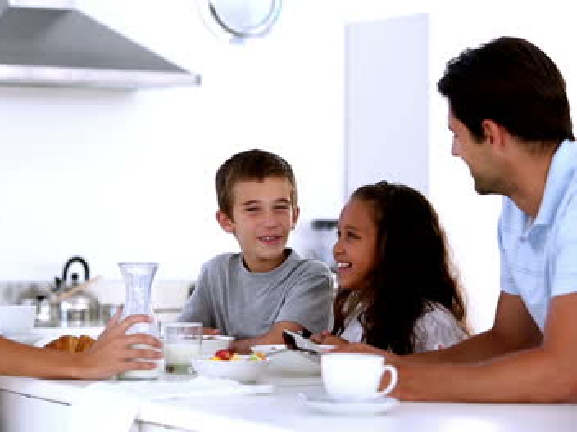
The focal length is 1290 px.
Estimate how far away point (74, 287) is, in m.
5.340
